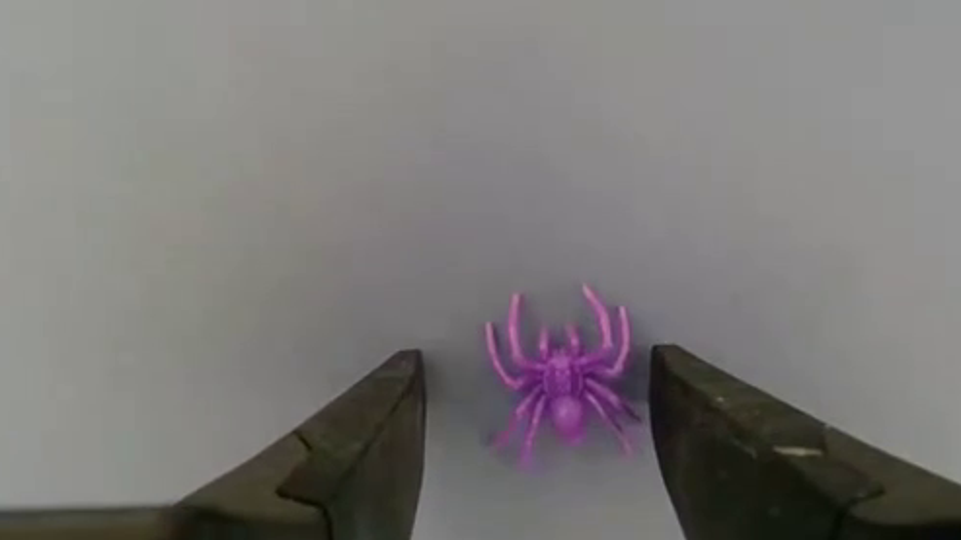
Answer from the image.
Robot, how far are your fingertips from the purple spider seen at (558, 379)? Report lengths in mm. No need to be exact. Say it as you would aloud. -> four millimetres
